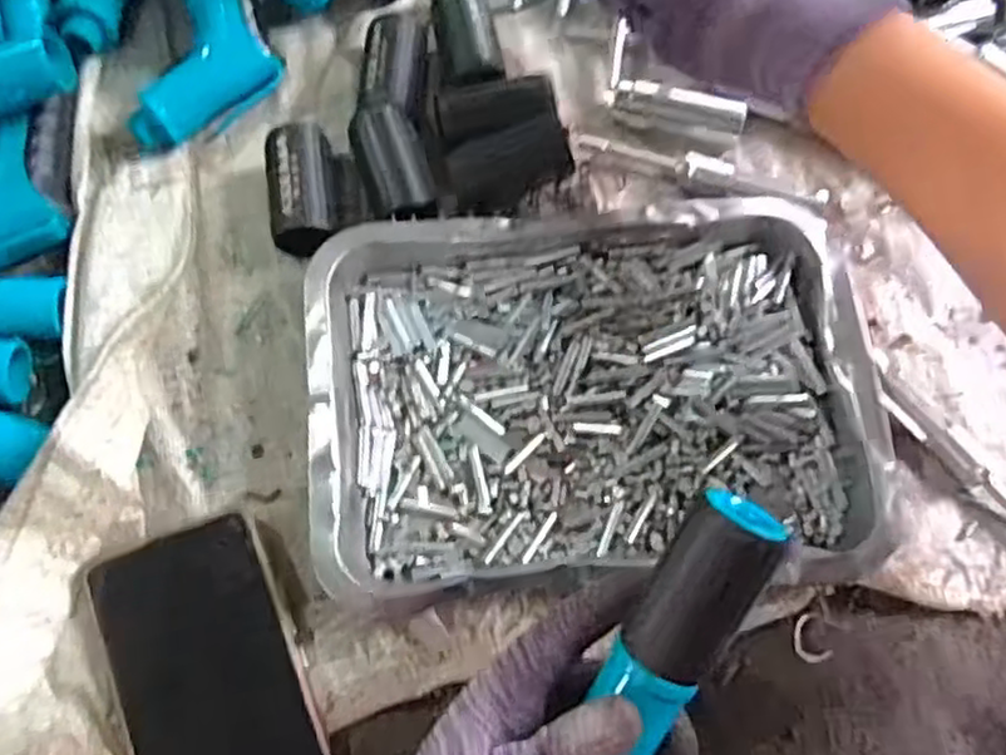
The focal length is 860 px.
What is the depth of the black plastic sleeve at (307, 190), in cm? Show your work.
Edges: (297, 121), (308, 258)
True size ~ 7.0 cm
Apparent size = sqrt((308 - 297)**2 + (258 - 121)**2) = 137 px
Distance from the camera = focal length * true size / apparent size = 860 * 7.0 / 137 = 43.9 cm
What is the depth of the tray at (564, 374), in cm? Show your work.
Edges: (307, 412), (878, 386)
True size ~ 26.4 cm
Apparent size = sqrt((878 - 307)**2 + (412 - 386)**2) = 572 px
Distance from the camera = focal length * true size / apparent size = 860 * 26.4 / 572 = 39.7 cm
